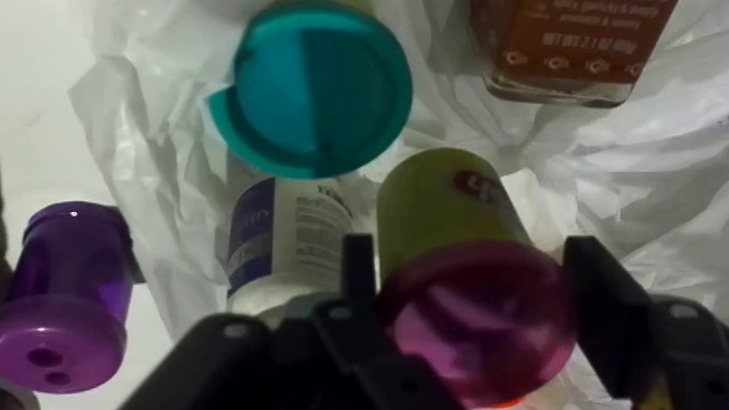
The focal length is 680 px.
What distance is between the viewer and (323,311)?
0.13 meters

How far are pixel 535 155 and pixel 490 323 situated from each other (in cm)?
12.9

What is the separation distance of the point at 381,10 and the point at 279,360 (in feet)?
0.42

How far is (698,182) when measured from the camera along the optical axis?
0.27 meters

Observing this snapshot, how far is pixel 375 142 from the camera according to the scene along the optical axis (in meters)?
0.18

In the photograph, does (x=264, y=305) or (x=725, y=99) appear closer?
(x=264, y=305)

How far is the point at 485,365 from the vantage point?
0.455 ft

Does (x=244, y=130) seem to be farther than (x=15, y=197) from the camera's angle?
No

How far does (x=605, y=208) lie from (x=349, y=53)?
154 millimetres

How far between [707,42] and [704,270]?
0.313 feet

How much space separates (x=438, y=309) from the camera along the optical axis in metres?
0.14

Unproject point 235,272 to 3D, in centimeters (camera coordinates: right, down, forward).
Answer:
(-4.1, 2.1, 21.3)

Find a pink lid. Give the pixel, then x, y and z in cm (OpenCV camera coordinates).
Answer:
(484,322), at (2.4, 2.4, 13.7)

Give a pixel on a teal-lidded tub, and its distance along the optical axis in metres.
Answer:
[318, 87], 0.168 metres

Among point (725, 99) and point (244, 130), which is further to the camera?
point (725, 99)

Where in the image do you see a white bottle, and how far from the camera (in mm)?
(290, 241), 220 mm

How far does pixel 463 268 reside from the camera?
0.14 meters

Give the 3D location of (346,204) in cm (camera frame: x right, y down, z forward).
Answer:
(-0.7, 0.0, 25.1)

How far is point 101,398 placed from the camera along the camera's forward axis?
1.178ft

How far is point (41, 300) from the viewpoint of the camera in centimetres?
22.4
